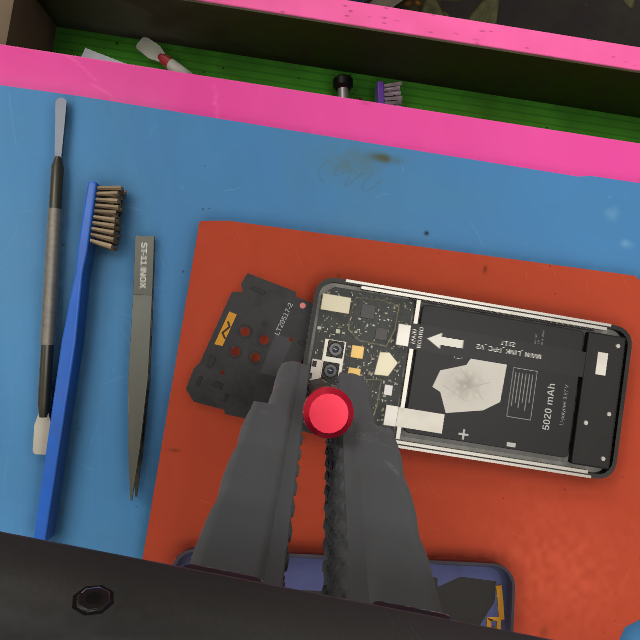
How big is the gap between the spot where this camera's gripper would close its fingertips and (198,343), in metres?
0.085

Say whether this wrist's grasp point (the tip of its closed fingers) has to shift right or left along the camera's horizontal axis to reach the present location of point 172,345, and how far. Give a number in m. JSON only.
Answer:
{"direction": "left", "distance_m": 0.074}

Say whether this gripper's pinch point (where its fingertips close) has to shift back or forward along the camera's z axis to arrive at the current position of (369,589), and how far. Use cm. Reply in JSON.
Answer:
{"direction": "back", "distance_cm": 11.5}

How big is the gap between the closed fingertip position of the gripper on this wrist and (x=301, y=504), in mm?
83

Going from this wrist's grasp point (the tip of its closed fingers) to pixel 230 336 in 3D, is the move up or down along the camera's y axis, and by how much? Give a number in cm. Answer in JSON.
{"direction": "up", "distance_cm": 2.2}

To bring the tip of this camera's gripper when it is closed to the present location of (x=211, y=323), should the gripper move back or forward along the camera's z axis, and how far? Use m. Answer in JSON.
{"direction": "forward", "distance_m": 0.059}

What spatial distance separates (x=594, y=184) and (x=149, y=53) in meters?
0.283

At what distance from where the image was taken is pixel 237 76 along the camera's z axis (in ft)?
1.157

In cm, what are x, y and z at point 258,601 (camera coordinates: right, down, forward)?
(-0.8, 3.7, 7.0)

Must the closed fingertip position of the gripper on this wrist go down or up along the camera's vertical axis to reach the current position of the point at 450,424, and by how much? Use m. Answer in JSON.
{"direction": "down", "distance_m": 0.021}

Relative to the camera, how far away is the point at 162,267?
27.1 cm

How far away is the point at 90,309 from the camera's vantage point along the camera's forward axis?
26.8 cm

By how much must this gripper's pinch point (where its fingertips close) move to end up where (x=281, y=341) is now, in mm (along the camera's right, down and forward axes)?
(-19, -19, 59)

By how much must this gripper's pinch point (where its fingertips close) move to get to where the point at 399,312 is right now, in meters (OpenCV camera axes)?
(0.040, -0.033, 0.057)

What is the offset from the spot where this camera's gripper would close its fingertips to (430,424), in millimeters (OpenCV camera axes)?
(54, 21, 52)

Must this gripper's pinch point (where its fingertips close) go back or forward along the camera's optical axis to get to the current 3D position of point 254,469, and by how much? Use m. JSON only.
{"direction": "back", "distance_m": 0.085}

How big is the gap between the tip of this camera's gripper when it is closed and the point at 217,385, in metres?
0.075

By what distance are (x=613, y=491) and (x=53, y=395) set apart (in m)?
0.285

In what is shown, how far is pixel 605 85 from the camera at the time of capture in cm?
32.9

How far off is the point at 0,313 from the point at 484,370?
242 mm
